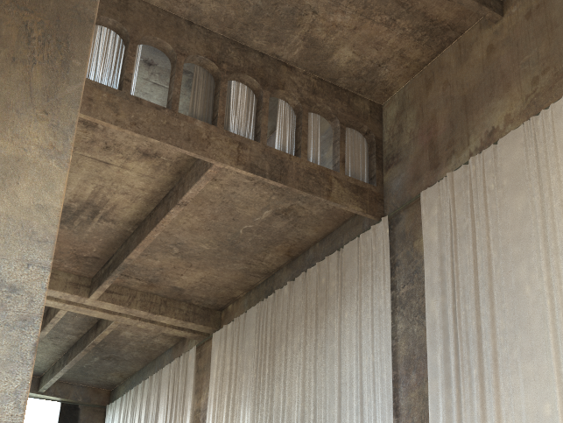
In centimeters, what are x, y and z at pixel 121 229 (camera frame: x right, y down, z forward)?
(-351, 40, 1704)

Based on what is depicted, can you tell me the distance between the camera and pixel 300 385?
1557cm

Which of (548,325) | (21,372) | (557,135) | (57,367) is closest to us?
(21,372)

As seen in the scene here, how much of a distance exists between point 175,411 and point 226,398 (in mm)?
3350

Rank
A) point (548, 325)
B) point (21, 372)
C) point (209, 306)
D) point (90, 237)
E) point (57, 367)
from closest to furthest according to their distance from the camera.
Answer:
point (21, 372), point (548, 325), point (90, 237), point (209, 306), point (57, 367)

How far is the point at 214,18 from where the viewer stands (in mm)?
14569

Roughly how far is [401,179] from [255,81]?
3.36 m

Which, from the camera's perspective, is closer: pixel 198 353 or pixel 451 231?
pixel 451 231

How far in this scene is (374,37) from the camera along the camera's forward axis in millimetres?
14779

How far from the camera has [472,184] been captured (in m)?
12.7

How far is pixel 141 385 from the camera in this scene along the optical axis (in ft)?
80.3

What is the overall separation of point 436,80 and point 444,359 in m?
5.65

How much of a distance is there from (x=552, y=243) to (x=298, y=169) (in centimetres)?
527

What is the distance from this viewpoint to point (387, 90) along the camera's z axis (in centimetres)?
1608

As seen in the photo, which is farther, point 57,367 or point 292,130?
point 57,367

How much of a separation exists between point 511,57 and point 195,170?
5.89 m

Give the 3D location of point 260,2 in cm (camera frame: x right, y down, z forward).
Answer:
(-37, -368, 1416)

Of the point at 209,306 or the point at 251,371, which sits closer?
the point at 251,371

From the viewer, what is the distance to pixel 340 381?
47.4 feet

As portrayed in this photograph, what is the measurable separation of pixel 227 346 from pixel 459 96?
29.4 feet

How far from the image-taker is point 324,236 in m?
16.9

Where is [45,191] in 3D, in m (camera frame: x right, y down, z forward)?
(-1.21, -0.10, 4.02)

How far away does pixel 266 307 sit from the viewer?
59.3 ft
